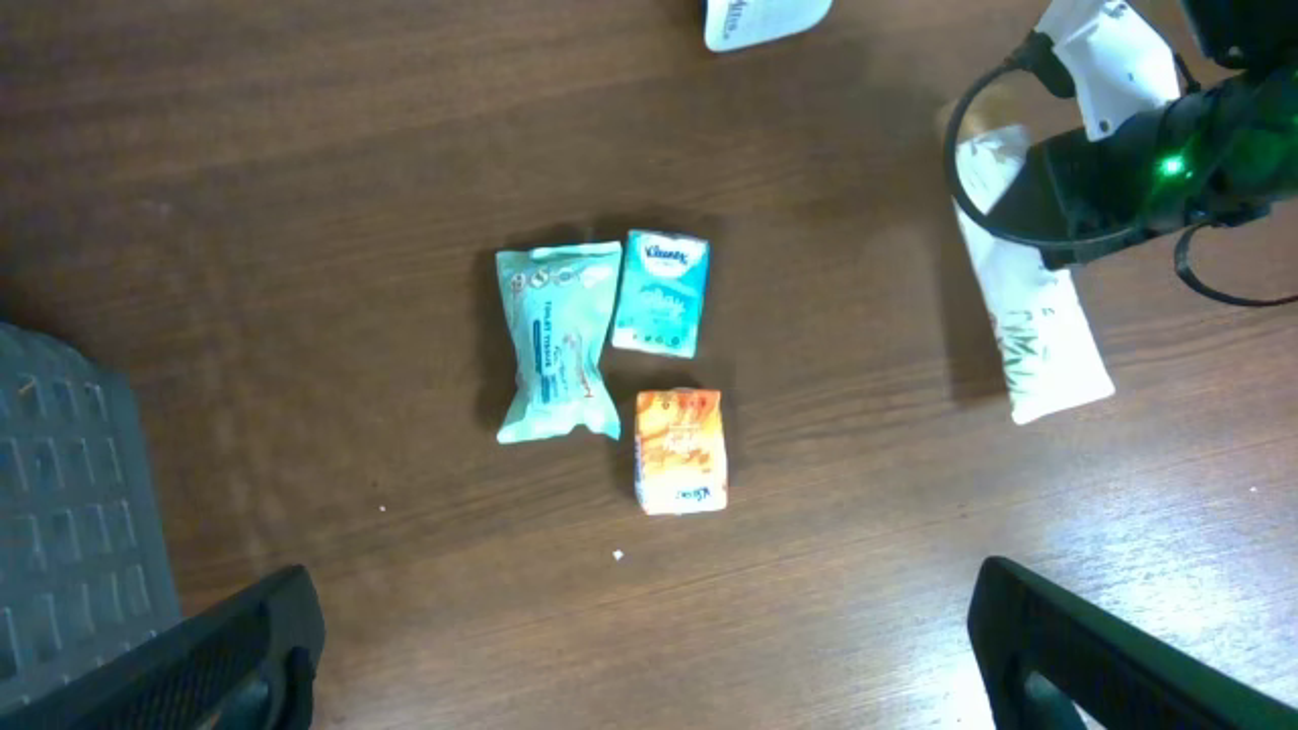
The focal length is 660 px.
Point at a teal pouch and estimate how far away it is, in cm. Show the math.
Position in the image: (556, 280)
Opposite edges: (558, 248), (558, 434)
Size in the image = 434 - 248 = 186 px
True size ≈ 11.5 cm
Distance = focal length * true size / size in the image = 660 * 11.5 / 186 = 40.8 cm
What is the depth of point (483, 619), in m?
0.414
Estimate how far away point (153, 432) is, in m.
0.410
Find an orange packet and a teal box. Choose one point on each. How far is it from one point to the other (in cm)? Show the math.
Orange packet: at (682, 483), depth ≈ 40.3 cm
Teal box: at (664, 274), depth ≈ 41.0 cm
Difference in the image plane ≈ 12.9 cm
Depth difference = 41.0 - 40.3 = 0.7 cm
Total distance = sqrt(difference in the image plane^2 + depth difference^2) = sqrt(12.9^2 + 0.7^2) = 12.9 cm
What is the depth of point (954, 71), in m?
0.464
